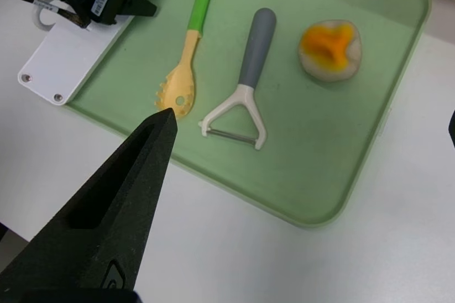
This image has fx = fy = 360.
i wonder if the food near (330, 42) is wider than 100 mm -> no
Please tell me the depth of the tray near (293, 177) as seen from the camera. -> Around 341 mm.
